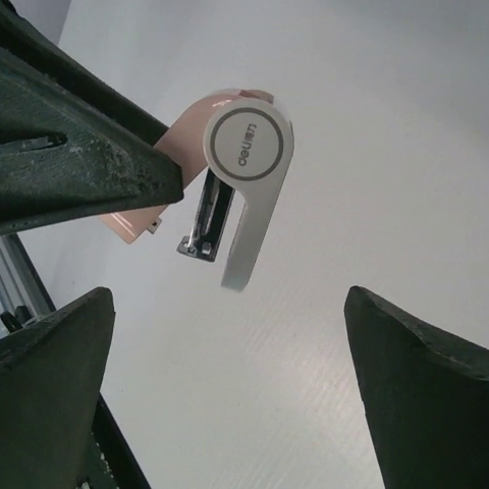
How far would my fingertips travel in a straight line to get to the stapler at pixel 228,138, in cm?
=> approx. 5.5 centimeters
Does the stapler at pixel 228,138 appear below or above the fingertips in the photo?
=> above
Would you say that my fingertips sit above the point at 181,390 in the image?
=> yes
